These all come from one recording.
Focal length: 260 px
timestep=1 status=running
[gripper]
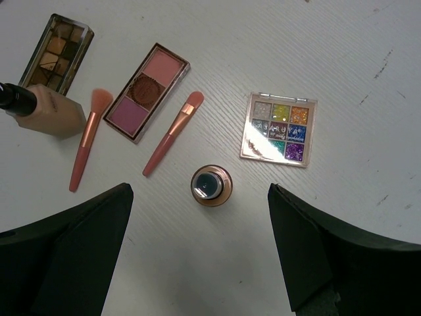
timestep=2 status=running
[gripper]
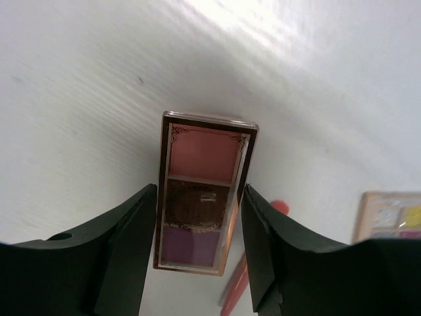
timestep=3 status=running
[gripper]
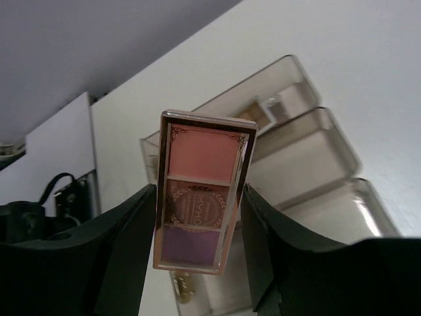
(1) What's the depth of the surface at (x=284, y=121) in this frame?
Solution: 13.2 in
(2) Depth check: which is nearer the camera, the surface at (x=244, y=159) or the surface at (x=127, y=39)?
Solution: the surface at (x=244, y=159)
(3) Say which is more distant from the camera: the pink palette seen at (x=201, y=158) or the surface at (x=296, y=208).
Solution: the surface at (x=296, y=208)
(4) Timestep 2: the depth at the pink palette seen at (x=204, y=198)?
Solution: 5.7 in
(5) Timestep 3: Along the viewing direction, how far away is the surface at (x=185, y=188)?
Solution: 5.6 in
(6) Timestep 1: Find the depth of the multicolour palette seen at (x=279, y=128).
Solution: 10.7 in
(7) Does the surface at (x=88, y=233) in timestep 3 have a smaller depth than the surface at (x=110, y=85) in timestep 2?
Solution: yes
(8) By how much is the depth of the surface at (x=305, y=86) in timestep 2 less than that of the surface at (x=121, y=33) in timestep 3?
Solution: 12.8 in
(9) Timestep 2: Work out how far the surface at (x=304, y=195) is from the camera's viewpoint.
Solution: 6.7 in
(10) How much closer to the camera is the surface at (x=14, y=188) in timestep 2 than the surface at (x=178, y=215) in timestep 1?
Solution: 3.9 in
